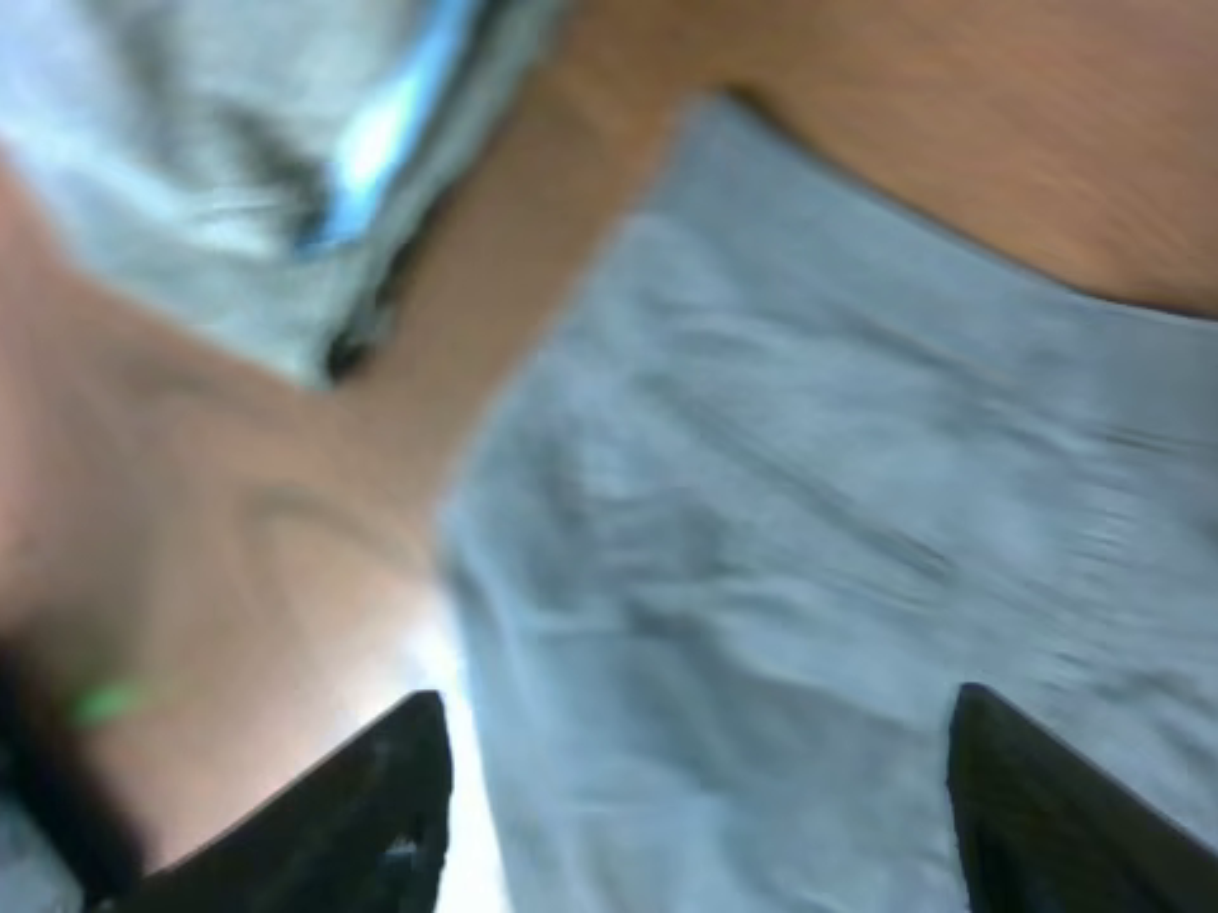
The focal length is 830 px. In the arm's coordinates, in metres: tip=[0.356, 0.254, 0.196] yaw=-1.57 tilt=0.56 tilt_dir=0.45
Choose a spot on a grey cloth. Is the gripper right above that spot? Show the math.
Grey cloth: pixel (871, 472)
Where the gripper would land: (848, 592)
Offset right in the picture ~ 0.009 m
Offset up in the picture ~ 0.043 m
Picture right, in the arm's axes = (cos(yaw), sin(yaw)) = (cos(-1.57), sin(-1.57)) = (0.001, -1.000)
Picture up, in the arm's axes = (-sin(yaw), cos(yaw)) = (1.000, 0.001)
Move = offset right * picture right + offset up * picture up = 0.009 * (0.001, -1.000) + 0.043 * (1.000, 0.001) = (0.043, -0.009) m
Target = tip + move = (0.356, 0.254) + (0.043, -0.009) = (0.399, 0.245) m
Length of the move = sqrt(0.043**2 + (-0.009)**2) = 0.044 m
Lined up (within 0.02 m)? 0.044 >= 0.02, so no
